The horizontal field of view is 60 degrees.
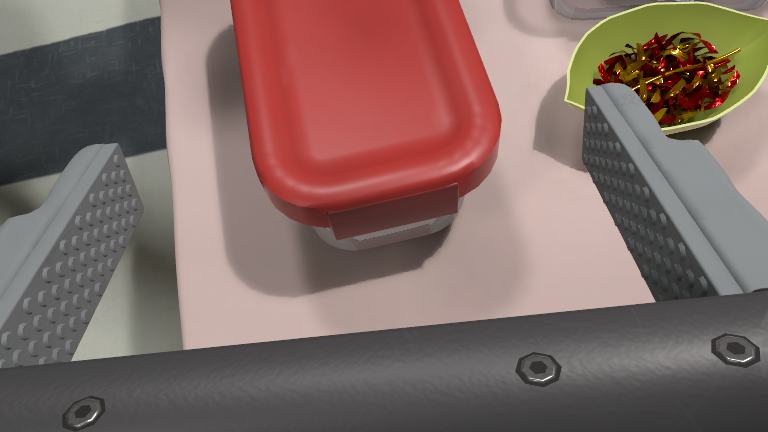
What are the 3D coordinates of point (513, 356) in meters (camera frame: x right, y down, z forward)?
(0.014, 0.015, 0.074)

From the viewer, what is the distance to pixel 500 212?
31.2 centimetres

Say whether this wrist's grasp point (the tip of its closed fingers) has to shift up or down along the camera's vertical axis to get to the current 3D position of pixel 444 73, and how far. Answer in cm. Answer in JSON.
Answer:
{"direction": "up", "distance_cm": 4.2}

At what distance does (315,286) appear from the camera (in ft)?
0.989

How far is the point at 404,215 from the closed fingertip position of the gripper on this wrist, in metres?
0.096

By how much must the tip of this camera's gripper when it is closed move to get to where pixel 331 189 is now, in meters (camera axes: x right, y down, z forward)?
(-0.012, 0.006, 0.081)

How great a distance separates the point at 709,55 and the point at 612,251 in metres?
0.114

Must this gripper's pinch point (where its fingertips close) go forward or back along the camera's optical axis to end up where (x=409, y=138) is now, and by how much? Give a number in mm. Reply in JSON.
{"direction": "forward", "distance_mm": 94}

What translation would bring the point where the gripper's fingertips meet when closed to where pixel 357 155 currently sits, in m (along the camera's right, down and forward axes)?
(-0.003, -0.007, 0.092)

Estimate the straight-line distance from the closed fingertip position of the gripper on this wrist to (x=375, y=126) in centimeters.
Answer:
10.0

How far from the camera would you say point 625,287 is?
0.289m

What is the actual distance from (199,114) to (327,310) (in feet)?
0.442

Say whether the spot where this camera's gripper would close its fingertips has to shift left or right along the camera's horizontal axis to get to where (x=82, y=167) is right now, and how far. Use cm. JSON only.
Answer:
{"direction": "left", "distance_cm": 6.1}

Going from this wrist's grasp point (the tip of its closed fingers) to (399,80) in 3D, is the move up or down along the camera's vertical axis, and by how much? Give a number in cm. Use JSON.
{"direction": "up", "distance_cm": 3.9}

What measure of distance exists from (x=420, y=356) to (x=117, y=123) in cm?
76.5

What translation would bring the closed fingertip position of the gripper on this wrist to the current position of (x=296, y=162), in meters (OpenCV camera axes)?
(-0.026, -0.004, 0.092)

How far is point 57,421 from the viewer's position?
74 mm

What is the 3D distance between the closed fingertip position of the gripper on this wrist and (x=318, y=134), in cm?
10.1

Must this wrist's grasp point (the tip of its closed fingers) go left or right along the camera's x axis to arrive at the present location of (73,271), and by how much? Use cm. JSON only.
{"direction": "left", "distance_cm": 5.5}

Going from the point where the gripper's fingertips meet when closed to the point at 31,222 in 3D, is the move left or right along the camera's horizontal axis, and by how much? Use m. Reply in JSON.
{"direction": "left", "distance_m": 0.063}
